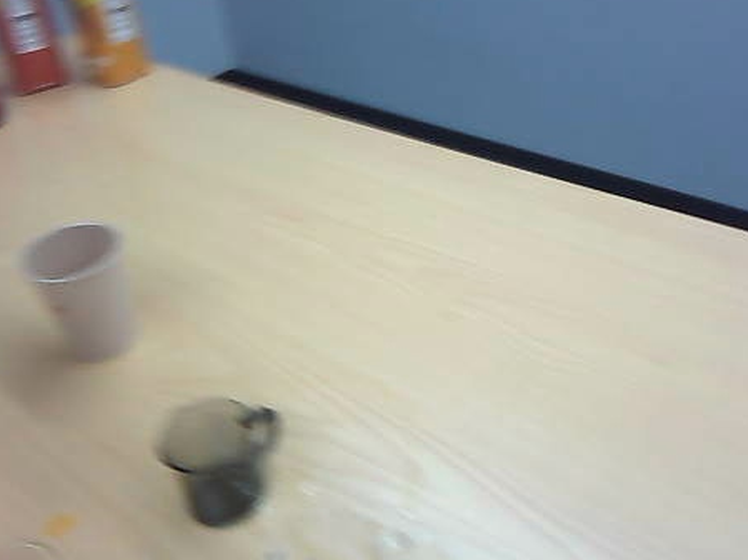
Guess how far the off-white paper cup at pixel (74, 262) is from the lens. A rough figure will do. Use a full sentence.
The off-white paper cup at pixel (74, 262) lies at roughly 602 millimetres from the camera.
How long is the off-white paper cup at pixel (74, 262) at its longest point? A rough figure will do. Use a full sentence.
Based on the photo, the length of the off-white paper cup at pixel (74, 262) is estimated at 107 millimetres.
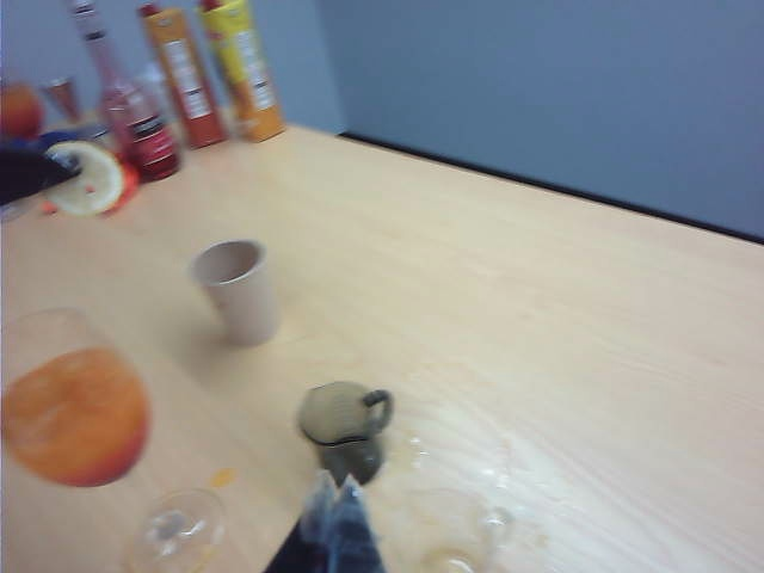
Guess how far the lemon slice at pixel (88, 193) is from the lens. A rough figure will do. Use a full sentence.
The lemon slice at pixel (88, 193) lies at roughly 345 millimetres from the camera.
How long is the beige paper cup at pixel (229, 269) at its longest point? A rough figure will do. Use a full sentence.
Based on the photo, the length of the beige paper cup at pixel (229, 269) is estimated at 106 millimetres.
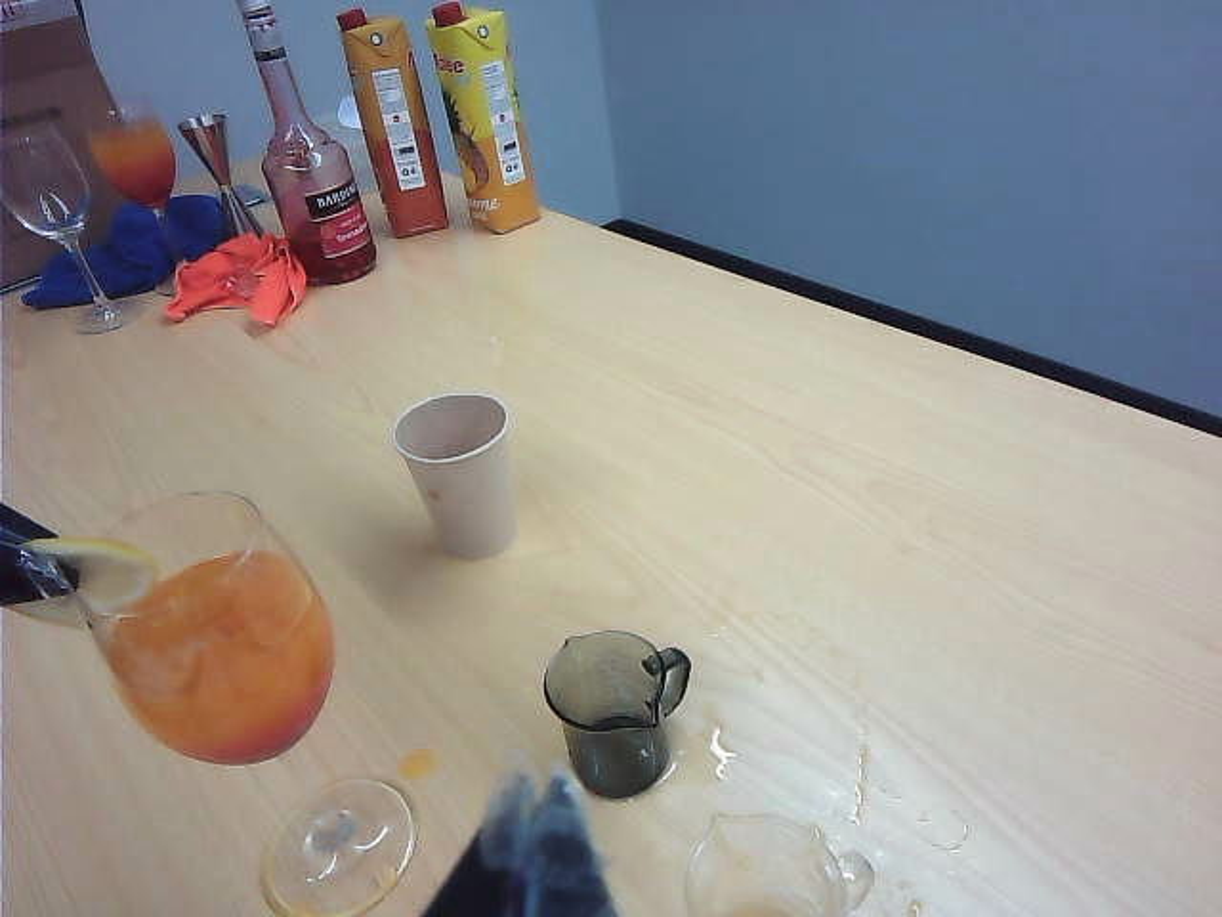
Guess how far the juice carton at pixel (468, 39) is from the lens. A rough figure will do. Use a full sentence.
The juice carton at pixel (468, 39) lies at roughly 914 millimetres from the camera.
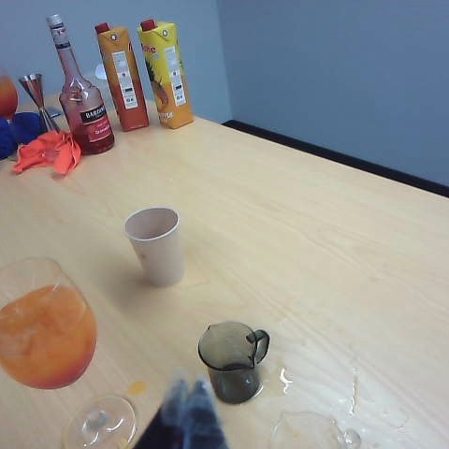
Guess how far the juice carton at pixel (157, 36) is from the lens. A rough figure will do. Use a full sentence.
The juice carton at pixel (157, 36) lies at roughly 931 millimetres from the camera.
